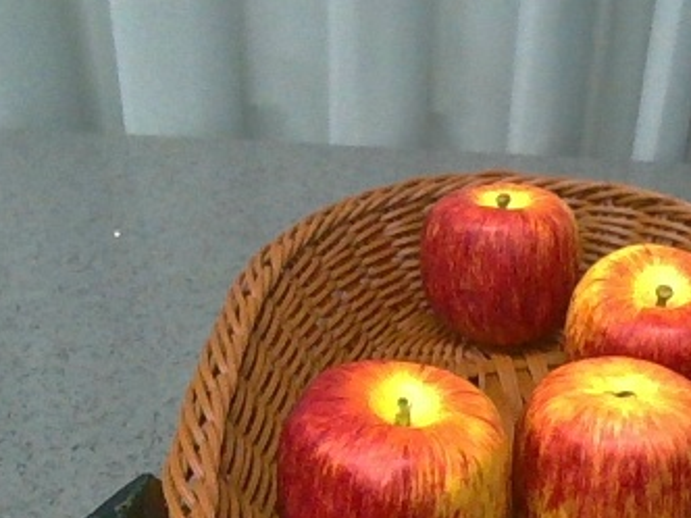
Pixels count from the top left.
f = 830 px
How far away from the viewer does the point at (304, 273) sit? Close to 35.8 cm.
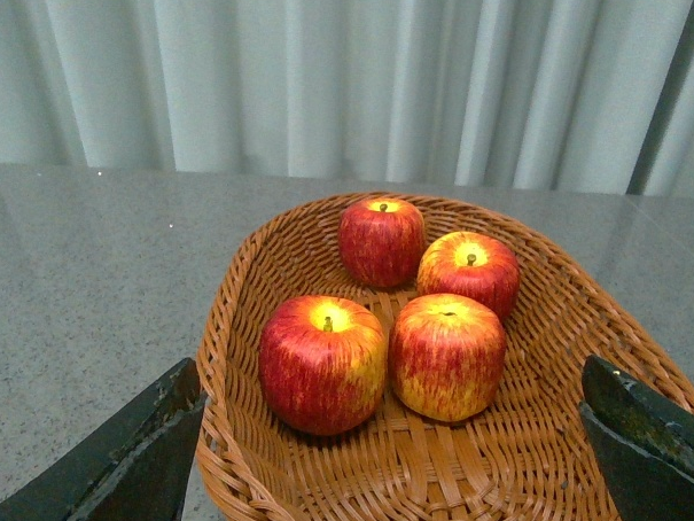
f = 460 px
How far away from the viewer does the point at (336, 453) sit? Close to 24.0 cm.
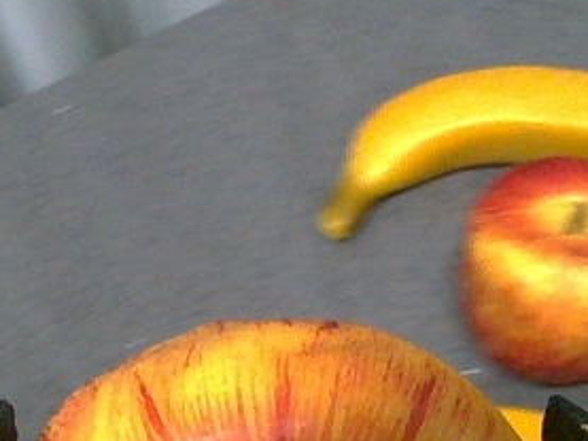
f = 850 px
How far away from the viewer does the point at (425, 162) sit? Close to 37.4 cm.
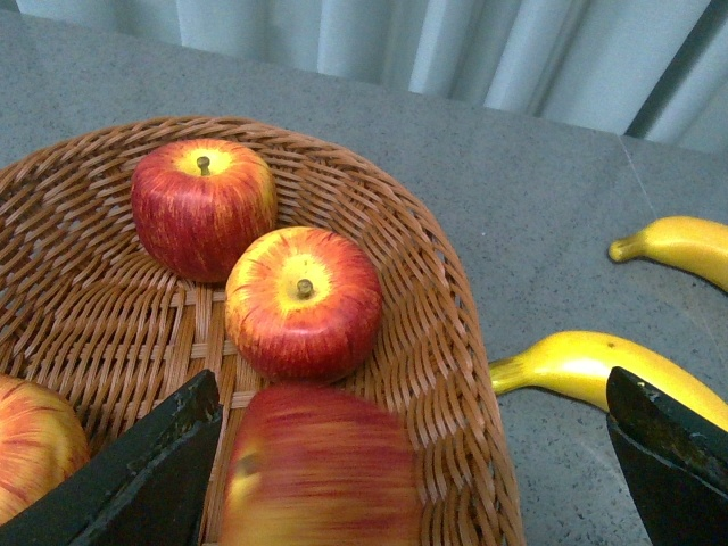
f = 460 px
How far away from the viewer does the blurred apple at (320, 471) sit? Close to 15.0 cm.
